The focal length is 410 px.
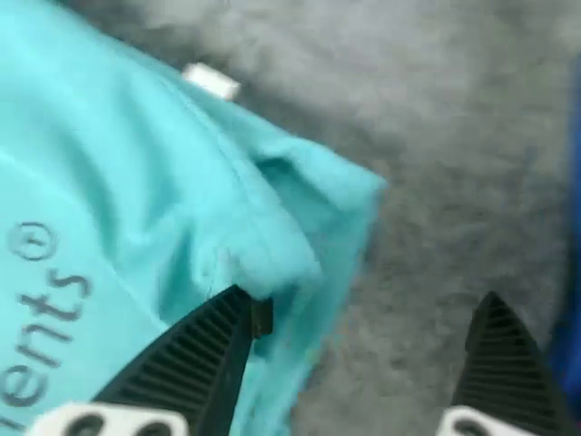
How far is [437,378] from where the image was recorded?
0.544 ft

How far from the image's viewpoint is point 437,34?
0.142m

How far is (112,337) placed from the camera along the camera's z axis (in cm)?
13.7

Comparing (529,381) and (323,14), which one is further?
(323,14)

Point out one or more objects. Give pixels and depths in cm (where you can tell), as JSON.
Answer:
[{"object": "blue shirt", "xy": [575, 227]}, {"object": "teal shirt", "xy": [109, 210], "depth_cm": 12.8}]

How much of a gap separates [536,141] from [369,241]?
7.1 cm

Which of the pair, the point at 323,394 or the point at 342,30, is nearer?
the point at 342,30

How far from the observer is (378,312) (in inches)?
6.22

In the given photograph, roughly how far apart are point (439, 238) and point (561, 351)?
2.42 inches

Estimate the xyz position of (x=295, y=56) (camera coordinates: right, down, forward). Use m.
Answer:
(-0.001, -0.055, 0.139)

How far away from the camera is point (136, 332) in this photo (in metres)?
0.137

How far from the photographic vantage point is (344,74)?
0.141 metres

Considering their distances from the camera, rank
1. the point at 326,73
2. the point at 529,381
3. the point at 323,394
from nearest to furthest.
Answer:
the point at 529,381
the point at 326,73
the point at 323,394

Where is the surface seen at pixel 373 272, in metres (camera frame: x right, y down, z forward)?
(0.028, 0.021, 0.155)

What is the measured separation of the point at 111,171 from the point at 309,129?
66mm

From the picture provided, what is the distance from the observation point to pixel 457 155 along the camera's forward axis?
0.491ft

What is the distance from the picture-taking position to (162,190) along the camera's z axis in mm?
126

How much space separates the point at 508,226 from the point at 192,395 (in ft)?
0.422
